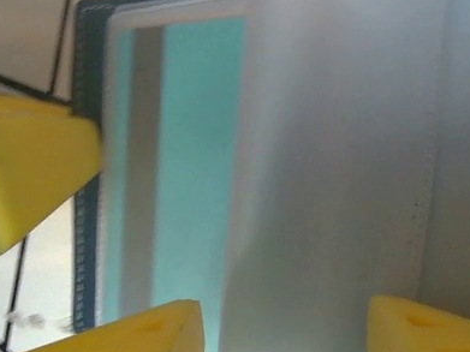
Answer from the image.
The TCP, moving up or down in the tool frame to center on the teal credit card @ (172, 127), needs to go 0.022 meters up.
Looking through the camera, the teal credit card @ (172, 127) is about 0.124 meters away.
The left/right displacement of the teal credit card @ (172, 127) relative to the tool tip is 0.029 meters left.
